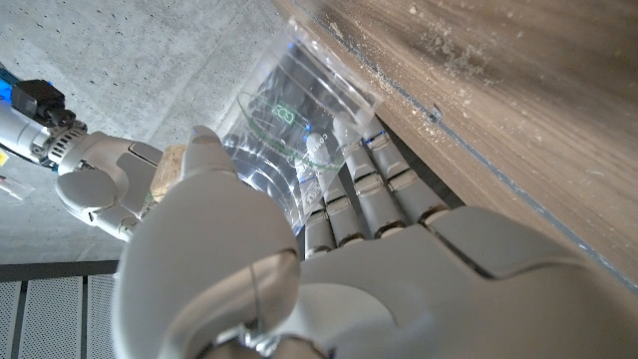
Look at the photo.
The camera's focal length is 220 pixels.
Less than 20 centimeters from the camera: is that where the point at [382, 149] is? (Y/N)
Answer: Y.
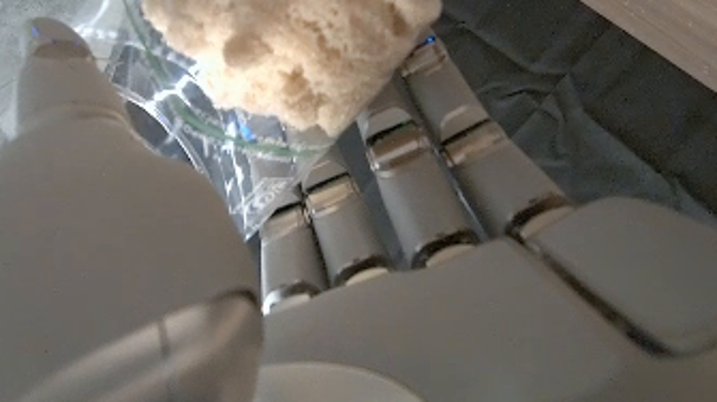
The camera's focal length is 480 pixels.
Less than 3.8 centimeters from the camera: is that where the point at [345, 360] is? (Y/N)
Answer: N.
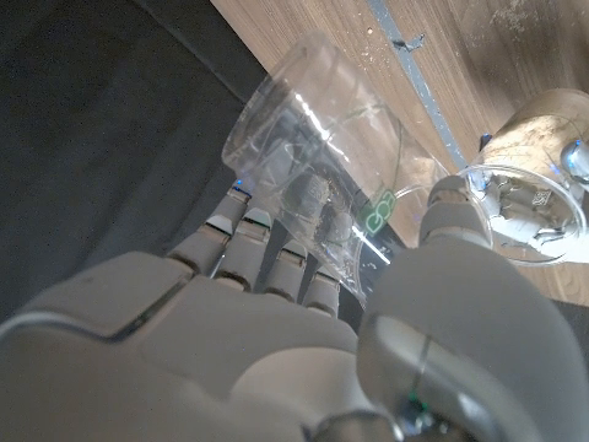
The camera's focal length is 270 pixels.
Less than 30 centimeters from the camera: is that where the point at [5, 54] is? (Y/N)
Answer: N.
